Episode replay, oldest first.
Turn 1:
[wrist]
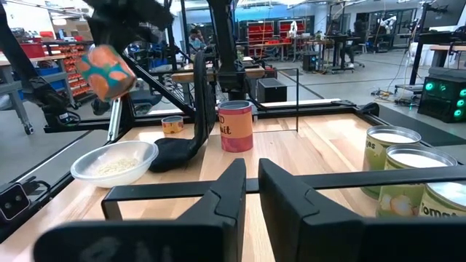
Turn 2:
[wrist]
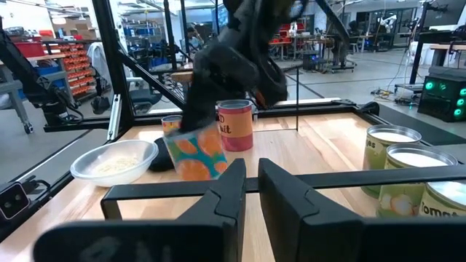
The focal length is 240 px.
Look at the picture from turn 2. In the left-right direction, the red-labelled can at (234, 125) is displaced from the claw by 6 mm to the left.
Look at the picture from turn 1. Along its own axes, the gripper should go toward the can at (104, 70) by 213 mm to the left and 15 mm up.
